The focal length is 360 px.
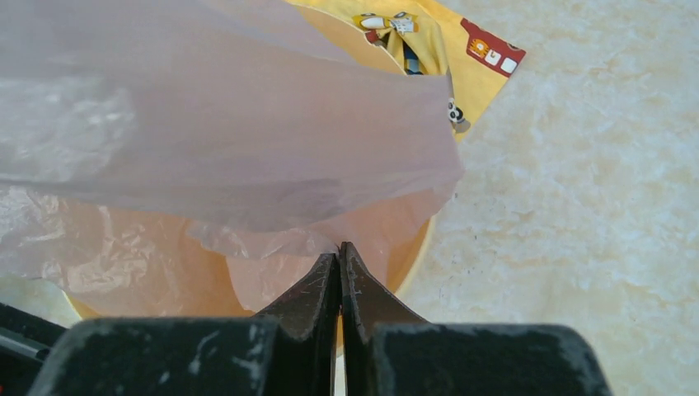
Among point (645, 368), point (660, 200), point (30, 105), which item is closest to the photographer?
point (30, 105)

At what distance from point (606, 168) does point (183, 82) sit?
19.09 inches

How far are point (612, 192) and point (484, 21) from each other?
286mm

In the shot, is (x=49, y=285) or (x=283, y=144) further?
(x=49, y=285)

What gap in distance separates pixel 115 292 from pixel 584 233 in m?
0.472

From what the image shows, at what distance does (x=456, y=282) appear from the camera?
0.420 metres

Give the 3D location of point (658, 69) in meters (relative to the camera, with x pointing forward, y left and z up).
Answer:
(0.472, -0.413, 0.175)

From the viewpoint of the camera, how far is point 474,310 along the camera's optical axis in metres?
0.412

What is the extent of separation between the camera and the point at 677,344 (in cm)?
39.2

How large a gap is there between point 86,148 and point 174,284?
0.273ft

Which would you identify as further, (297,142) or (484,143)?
(484,143)

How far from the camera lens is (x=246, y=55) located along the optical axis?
7.49 inches

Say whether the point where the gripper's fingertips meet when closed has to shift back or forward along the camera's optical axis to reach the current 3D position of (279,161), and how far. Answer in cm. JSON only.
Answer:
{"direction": "forward", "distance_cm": 3.3}

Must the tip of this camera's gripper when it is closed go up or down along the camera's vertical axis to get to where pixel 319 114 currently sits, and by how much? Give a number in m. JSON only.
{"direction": "up", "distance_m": 0.066}

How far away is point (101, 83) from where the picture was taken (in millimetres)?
182

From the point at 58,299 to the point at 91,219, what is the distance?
1.159 ft

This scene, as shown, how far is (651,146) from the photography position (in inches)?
17.62

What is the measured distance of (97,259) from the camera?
19.0 centimetres

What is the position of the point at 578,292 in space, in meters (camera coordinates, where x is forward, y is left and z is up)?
(0.410, -0.266, -0.107)

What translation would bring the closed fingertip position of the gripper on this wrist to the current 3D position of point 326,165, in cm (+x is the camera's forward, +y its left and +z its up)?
(3.4, 0.8, 3.8)

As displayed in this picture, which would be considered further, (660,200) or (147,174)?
(660,200)

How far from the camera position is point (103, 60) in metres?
0.182

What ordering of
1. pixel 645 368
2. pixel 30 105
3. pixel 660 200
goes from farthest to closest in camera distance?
pixel 660 200
pixel 645 368
pixel 30 105

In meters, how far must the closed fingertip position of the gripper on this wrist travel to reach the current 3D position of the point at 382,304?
0.065

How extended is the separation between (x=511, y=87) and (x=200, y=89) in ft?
1.396

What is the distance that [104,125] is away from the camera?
18.0 cm

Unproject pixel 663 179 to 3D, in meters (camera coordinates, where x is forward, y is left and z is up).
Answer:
(0.436, -0.390, 0.026)
